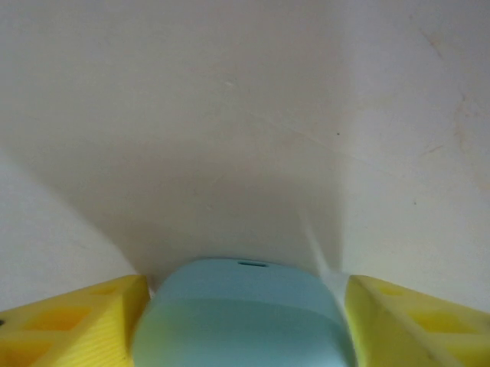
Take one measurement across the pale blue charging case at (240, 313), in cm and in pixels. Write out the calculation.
Physical span ≈ 5.0 cm
Edges: (145, 313), (341, 313)
Apparent span = 341 - 145 = 196 px
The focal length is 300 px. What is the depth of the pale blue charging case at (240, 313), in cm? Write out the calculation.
Depth = focal length * physical span / apparent span = 300 * 5.0 / 196 = 7.7 cm
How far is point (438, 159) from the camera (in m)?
0.084
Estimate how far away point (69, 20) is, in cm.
7.8
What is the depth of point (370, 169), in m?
0.085
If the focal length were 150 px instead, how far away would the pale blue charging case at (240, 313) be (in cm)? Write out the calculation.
Depth = focal length * physical span / apparent span = 150 * 5.0 / 196 = 3.8 cm
